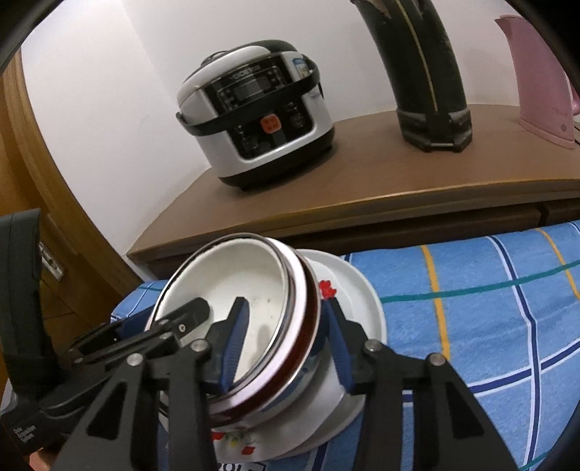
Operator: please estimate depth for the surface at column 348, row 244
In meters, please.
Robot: 0.232 m, roughly.
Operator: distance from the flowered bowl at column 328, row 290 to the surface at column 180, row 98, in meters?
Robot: That's roughly 0.310 m.
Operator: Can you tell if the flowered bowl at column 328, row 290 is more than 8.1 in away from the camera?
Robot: no
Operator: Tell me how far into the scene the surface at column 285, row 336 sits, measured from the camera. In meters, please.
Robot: That's 0.085 m.
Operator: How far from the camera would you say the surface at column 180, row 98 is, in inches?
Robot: Roughly 9.3 in from the viewpoint.
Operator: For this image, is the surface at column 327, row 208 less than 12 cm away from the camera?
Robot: no
